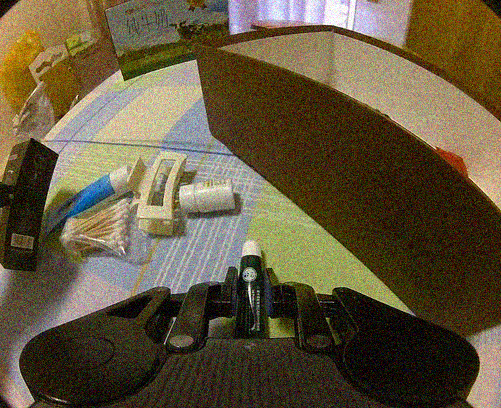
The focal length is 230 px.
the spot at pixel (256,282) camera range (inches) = 5.1
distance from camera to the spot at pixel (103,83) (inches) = 18.1
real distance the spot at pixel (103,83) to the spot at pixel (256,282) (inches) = 25.3
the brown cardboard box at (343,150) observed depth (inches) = 5.0
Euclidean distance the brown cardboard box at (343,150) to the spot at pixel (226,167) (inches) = 5.7
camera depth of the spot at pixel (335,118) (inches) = 4.7
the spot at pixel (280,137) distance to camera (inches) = 6.8
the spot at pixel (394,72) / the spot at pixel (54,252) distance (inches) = 19.3
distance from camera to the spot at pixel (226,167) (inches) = 9.8
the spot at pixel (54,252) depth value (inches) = 7.6
